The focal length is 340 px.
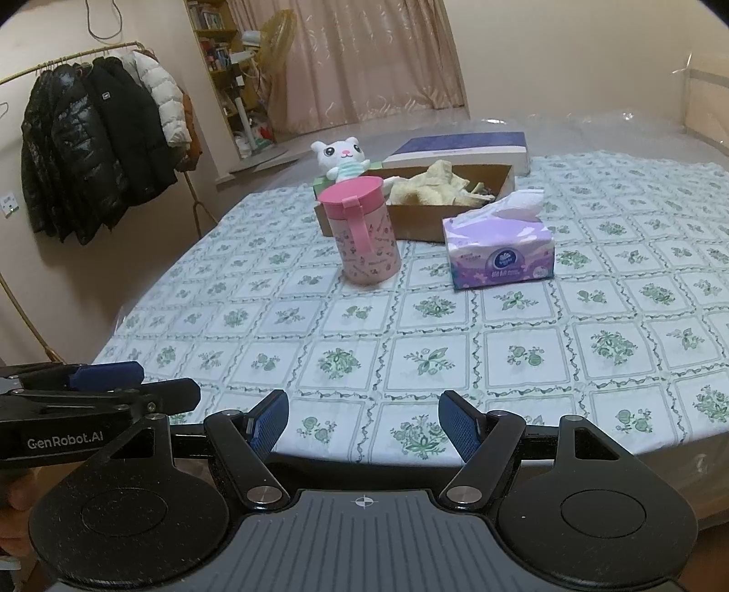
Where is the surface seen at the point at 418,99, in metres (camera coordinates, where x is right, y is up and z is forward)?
(0.366, 1.461, 1.957)

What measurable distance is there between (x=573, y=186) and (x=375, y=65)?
1920 millimetres

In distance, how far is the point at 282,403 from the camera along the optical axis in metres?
0.13

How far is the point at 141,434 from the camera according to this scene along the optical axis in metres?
0.07

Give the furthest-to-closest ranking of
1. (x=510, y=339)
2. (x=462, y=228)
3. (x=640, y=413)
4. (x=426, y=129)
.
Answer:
(x=426, y=129), (x=462, y=228), (x=510, y=339), (x=640, y=413)

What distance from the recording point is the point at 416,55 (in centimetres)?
171.5

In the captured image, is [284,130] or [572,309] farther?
[284,130]

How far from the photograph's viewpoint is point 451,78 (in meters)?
1.72

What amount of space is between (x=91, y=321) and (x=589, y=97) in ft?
8.19

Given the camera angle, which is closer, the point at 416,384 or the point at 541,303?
the point at 416,384

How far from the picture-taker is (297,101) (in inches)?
82.86

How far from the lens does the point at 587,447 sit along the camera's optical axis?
0.07 m

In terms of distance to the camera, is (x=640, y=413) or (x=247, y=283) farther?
(x=247, y=283)

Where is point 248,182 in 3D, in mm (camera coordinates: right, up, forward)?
(-671, 769, 1797)

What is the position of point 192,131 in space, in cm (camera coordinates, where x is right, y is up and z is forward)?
(-76.9, 82.4, 123.0)

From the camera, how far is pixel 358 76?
190.6 cm

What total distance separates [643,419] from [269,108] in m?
2.71

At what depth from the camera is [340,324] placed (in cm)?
43.6

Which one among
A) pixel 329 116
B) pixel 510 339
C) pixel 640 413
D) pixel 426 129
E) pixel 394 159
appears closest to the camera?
pixel 640 413

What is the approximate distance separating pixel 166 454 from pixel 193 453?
0.02 m

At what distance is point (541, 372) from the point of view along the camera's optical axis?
0.29m

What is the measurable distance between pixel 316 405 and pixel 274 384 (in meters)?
0.07
